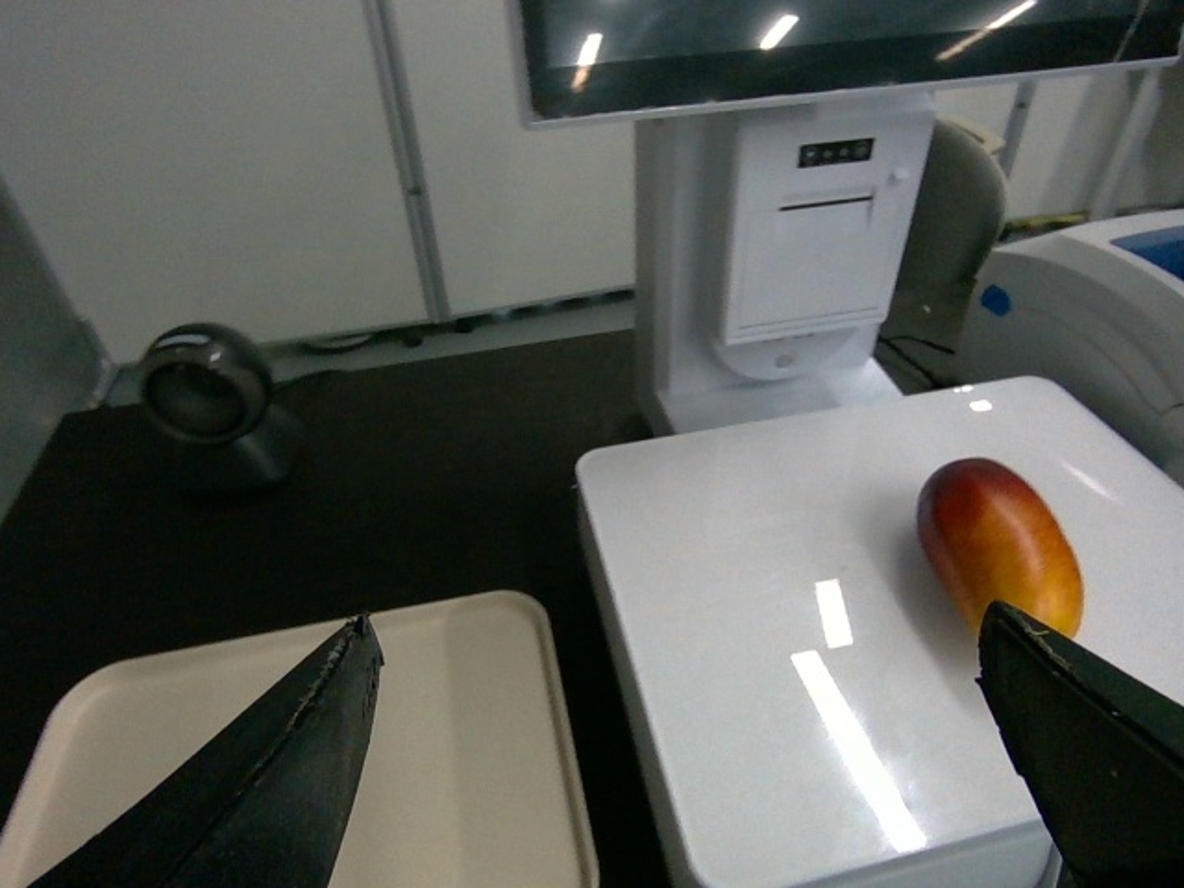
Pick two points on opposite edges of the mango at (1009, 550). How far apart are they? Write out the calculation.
Actual size: about 6.1 cm
Endpoints: (944, 588), (1058, 522)
Apparent size = sqrt((1058 - 944)^2 + (588 - 522)^2) = 132 px
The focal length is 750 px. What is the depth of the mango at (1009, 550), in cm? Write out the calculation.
Distance from the camera = focal length * actual size / apparent size = 750 * 6.1 / 132 = 34.7 cm
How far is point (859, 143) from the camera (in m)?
0.440
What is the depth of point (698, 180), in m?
0.467
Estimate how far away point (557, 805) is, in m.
0.399
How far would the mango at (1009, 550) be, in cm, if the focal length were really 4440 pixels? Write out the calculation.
Distance from the camera = focal length * actual size / apparent size = 4440 * 6.1 / 132 = 205.2 cm
